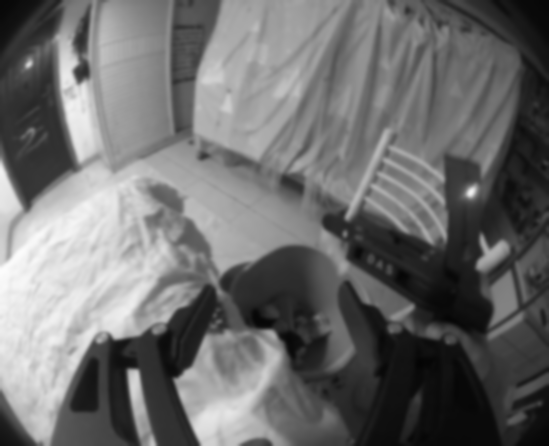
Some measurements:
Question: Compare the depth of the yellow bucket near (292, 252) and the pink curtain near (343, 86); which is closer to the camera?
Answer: yellow bucket

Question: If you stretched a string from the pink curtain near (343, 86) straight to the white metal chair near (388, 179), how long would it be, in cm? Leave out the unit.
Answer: 85.4

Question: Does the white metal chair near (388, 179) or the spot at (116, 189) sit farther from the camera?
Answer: white metal chair near (388, 179)

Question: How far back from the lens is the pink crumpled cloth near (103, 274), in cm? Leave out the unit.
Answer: 17.5

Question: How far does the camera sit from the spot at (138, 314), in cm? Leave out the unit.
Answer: 14.8

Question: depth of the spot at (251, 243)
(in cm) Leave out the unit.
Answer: 119.7

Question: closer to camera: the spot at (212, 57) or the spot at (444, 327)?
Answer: spot at (444, 327)

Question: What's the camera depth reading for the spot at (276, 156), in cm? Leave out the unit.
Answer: 125.5

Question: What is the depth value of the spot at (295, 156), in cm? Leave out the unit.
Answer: 119.3

